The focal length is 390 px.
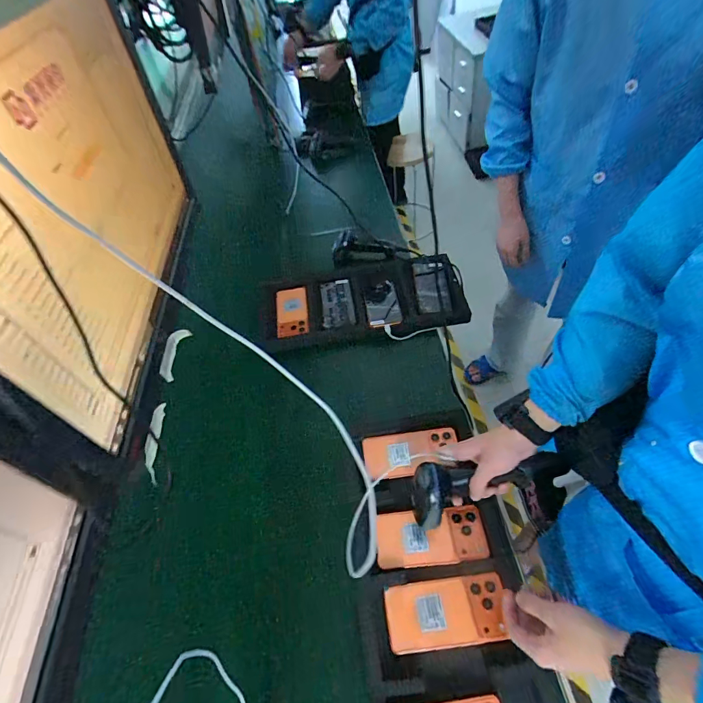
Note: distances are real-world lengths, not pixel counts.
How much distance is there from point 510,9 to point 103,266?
2.406ft

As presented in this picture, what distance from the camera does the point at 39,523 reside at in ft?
0.701

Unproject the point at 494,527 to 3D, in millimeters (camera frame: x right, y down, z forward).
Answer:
(211, 259, 571)

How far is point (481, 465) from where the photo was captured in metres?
0.510

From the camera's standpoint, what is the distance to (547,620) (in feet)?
1.362

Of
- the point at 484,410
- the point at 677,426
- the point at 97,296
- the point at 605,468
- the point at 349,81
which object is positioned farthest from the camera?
the point at 484,410

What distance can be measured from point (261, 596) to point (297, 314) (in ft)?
1.882

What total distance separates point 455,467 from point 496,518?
0.384 ft

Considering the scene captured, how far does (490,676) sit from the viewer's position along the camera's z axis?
0.472 meters

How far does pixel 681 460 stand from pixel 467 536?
319mm

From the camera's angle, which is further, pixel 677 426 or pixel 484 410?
pixel 484 410

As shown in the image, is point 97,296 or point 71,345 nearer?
point 71,345

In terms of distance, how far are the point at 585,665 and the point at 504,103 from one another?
2.819 ft

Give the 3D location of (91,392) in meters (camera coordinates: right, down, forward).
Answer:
(-0.168, 0.027, 0.251)

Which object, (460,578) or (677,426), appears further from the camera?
(460,578)

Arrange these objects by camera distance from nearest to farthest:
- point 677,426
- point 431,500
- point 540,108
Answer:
point 677,426 < point 431,500 < point 540,108

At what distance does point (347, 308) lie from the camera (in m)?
0.905

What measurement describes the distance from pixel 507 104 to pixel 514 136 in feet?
0.195

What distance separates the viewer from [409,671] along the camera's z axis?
48.2 cm

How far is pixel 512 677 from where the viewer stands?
1.536ft

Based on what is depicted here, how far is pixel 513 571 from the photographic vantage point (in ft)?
1.750

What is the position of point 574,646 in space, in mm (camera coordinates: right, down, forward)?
(227, 300, 394)

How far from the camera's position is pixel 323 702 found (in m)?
0.454
